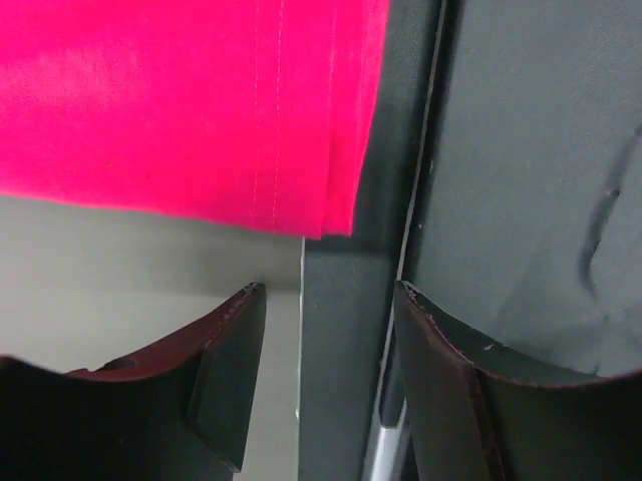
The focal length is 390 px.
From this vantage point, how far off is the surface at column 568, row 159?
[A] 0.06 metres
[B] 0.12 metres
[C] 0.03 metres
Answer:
B
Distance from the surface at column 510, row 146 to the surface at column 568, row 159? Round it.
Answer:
0.02 metres
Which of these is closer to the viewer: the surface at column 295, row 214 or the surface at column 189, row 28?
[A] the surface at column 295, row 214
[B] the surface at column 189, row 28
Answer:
B
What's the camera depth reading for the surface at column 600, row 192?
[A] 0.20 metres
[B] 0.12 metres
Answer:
B
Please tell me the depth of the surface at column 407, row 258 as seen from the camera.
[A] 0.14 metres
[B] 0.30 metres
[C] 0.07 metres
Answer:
A
